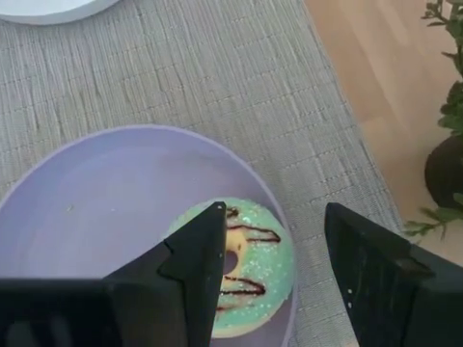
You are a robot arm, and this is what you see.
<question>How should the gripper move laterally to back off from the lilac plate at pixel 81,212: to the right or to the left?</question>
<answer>right</answer>
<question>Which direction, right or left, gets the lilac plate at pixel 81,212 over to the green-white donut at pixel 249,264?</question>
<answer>right</answer>
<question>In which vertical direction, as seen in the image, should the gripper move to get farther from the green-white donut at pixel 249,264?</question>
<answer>up</answer>
